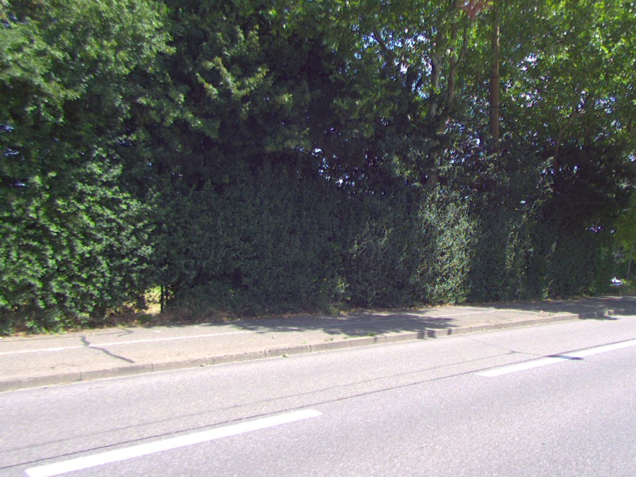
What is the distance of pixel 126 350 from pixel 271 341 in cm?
255

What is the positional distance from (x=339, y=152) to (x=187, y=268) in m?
5.44

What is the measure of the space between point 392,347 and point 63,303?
642 cm

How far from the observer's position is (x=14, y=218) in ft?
33.0

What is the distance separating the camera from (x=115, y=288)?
11161mm

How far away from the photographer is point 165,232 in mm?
11888

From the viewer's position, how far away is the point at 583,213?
23.6 meters

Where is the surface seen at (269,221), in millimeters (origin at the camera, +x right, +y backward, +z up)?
(-1206, -13607, 400)

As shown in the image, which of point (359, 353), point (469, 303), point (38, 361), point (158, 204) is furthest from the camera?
point (469, 303)

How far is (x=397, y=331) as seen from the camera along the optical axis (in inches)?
454

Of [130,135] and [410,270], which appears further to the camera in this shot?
[410,270]

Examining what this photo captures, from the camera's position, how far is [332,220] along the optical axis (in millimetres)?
14998

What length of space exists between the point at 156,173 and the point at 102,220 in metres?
2.00

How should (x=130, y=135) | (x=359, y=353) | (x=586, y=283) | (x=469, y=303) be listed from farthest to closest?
(x=586, y=283)
(x=469, y=303)
(x=130, y=135)
(x=359, y=353)

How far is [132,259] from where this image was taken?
1098 cm

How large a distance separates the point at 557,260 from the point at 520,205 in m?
3.42

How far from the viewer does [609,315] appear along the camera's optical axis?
17.3 m

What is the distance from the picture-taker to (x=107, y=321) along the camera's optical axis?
11.2 m

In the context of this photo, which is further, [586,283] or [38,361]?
[586,283]

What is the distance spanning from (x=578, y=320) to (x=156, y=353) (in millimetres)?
12302

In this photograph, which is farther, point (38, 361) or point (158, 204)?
point (158, 204)

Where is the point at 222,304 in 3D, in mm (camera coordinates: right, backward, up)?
(-2292, -12899, -1529)

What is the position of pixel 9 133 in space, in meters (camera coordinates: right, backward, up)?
(-5.51, -9.84, 1.79)
